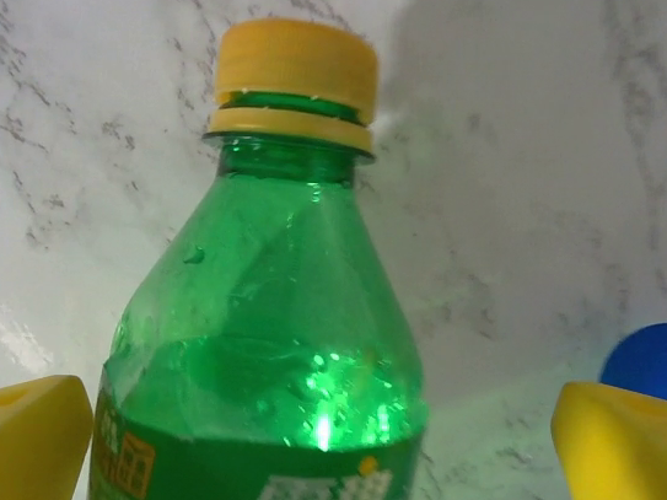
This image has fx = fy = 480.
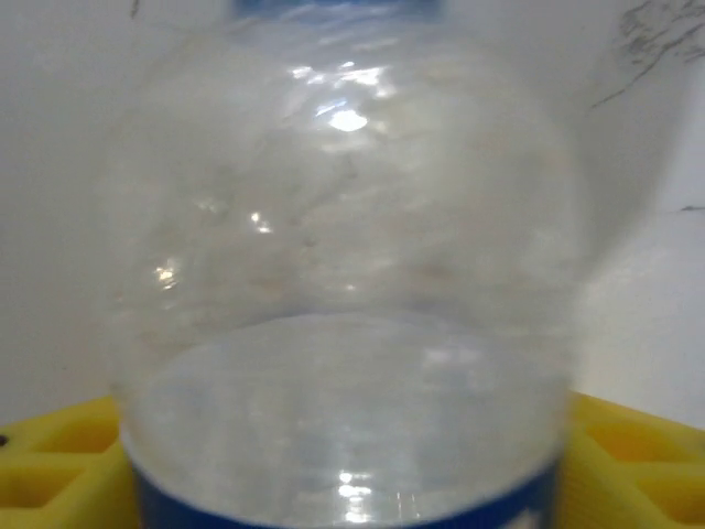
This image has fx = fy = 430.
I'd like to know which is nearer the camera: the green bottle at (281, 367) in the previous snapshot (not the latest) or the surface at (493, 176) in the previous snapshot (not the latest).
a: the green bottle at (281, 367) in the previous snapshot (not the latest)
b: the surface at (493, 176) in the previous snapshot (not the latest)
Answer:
a
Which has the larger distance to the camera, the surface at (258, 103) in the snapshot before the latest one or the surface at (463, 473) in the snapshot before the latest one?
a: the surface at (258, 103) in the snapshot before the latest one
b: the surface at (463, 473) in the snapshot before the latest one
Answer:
b
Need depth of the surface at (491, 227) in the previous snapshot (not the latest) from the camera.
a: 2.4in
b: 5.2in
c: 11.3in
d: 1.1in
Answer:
b
